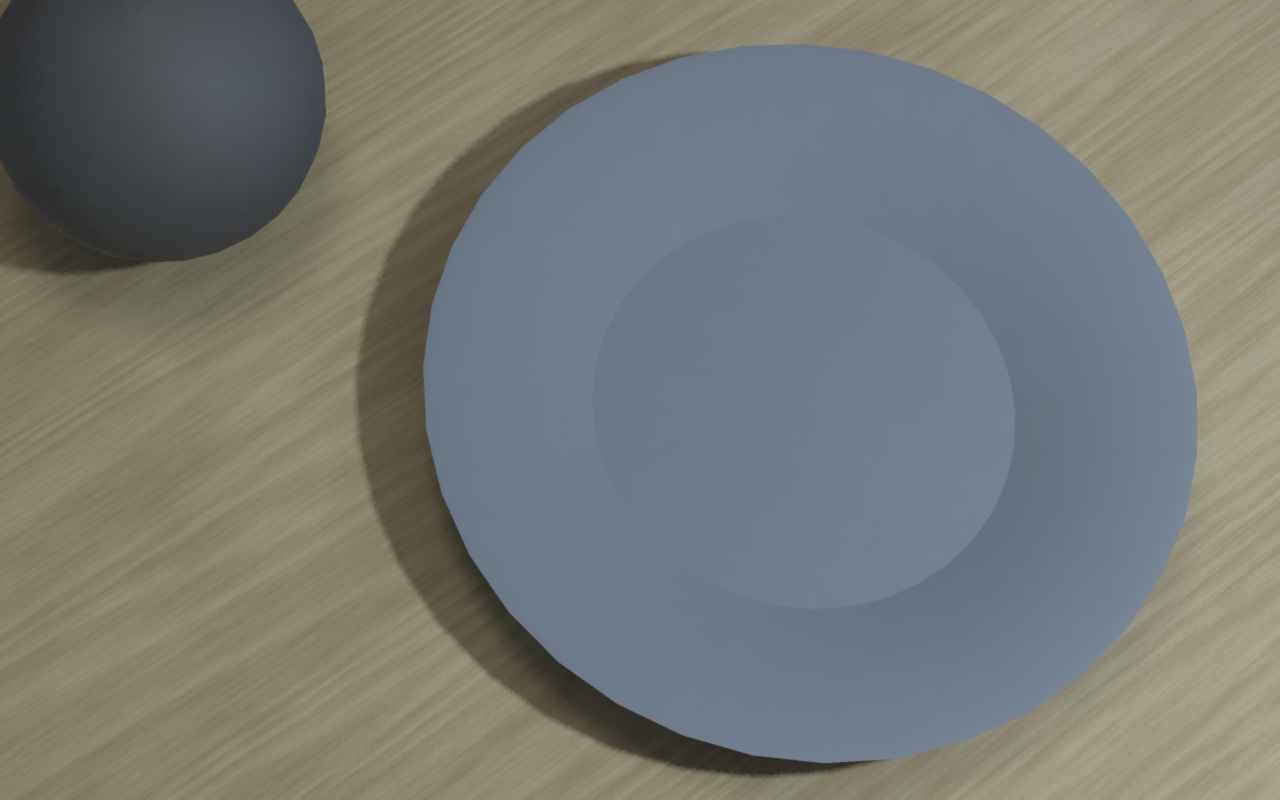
Q1. need distance the ball near (158,119) to the plate near (810,403)
Round it. Don't use digits.
A1. Six inches

Q2. I'd like the distance from the camera to the plate near (810,403). Round it. Don't use digits.
A2. Eighteen inches

Q3. Judging from the image, how far is the point at (532,570) from the point at (143,365)? Round it. Don't use digits.
A3. Four inches

Q4. Distance of the ball near (158,119) from the lens? Round it. Don't use digits.
A4. Sixteen inches

Q5. What's the camera depth reading for the point at (532,570)? Round it. Don't use digits.
A5. Seventeen inches

